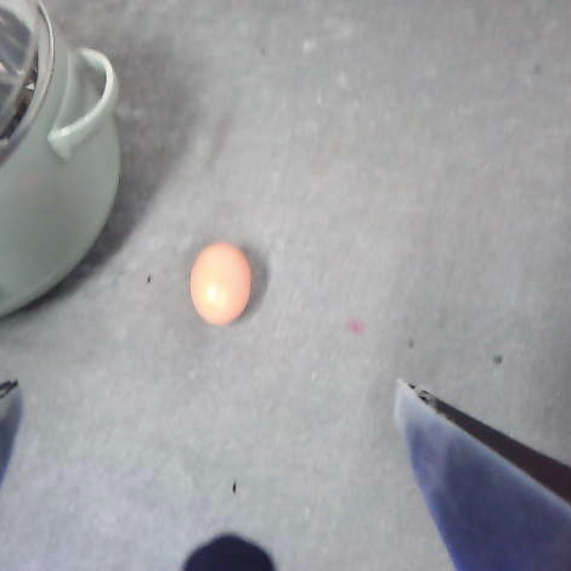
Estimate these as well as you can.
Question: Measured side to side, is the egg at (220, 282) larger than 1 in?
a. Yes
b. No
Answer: a. Yes

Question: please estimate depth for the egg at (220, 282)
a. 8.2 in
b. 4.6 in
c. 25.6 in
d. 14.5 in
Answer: d. 14.5 in

